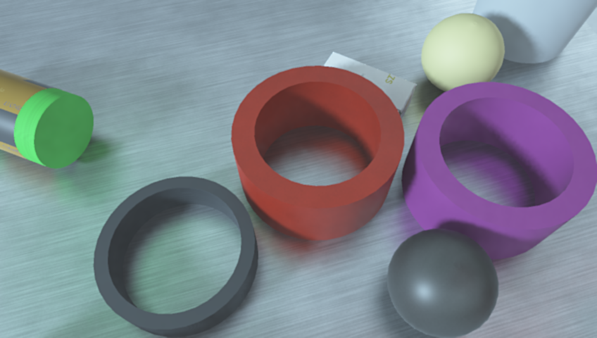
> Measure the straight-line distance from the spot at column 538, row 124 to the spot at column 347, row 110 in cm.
Around 12.0 cm
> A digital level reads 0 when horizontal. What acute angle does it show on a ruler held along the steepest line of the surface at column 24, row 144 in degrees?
Around 62 degrees
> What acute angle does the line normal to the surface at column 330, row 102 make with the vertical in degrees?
Around 90 degrees
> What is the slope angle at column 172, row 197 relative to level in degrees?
Around 90 degrees
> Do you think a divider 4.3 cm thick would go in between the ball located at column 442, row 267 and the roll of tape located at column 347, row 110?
No
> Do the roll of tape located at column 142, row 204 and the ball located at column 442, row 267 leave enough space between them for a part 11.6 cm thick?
No
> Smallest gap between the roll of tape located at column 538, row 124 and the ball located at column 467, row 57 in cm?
Around 1.6 cm
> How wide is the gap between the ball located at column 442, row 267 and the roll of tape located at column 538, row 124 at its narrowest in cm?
Around 0.6 cm
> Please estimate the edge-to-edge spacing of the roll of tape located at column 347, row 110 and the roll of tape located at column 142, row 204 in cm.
Around 0.7 cm
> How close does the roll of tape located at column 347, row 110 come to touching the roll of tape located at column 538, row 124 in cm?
Around 0.8 cm
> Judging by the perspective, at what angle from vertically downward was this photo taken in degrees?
Around 30 degrees
